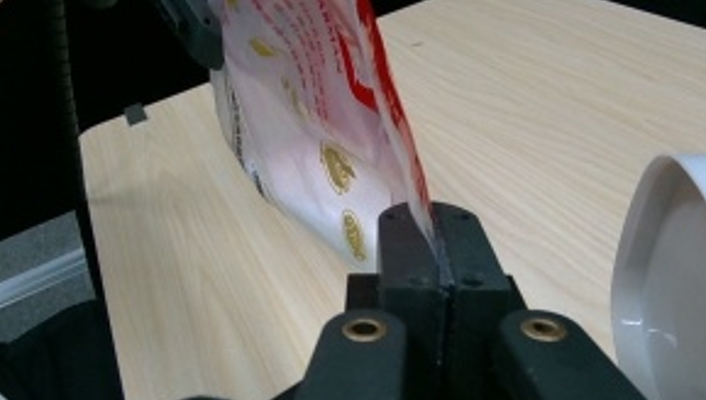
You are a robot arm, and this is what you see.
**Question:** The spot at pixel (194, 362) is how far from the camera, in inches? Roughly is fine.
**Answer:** approx. 13 inches

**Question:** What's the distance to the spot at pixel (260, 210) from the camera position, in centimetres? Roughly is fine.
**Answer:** approx. 43 centimetres

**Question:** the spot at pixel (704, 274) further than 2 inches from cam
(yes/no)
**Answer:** yes

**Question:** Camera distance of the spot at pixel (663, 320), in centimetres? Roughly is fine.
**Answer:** approx. 15 centimetres

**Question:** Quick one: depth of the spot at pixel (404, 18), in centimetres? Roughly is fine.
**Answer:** approx. 67 centimetres

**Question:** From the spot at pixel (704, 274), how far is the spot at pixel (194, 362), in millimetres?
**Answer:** approx. 283 millimetres

